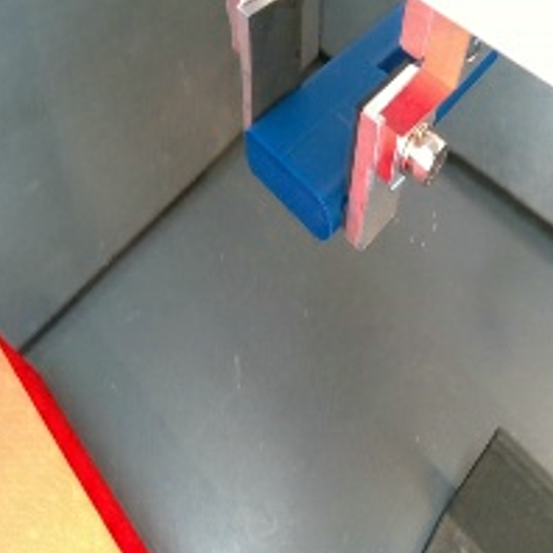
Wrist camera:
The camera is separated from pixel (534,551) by 18.6 cm.
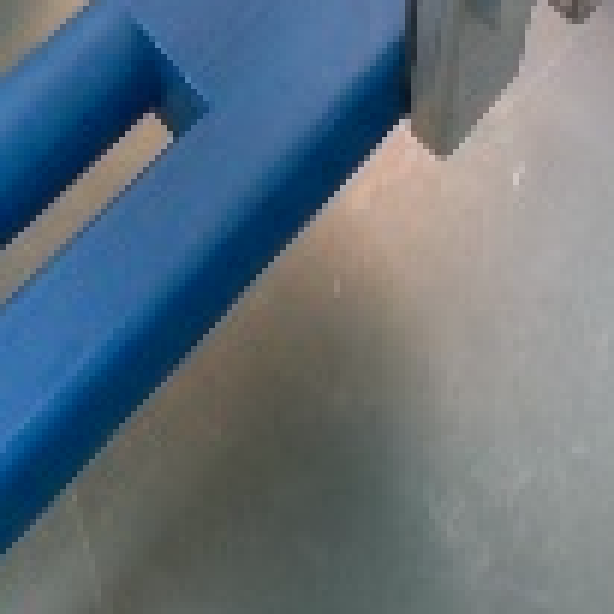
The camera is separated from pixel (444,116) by 12.3 cm.
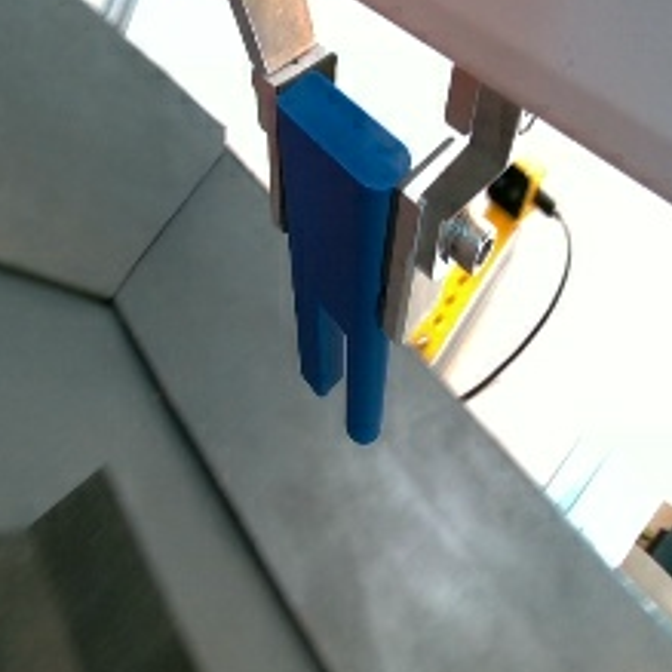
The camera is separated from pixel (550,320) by 49.3 cm.
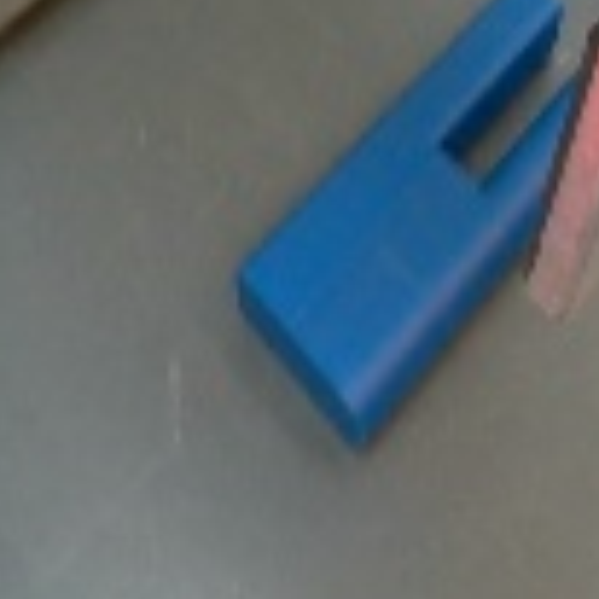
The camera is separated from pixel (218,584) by 18.7 cm.
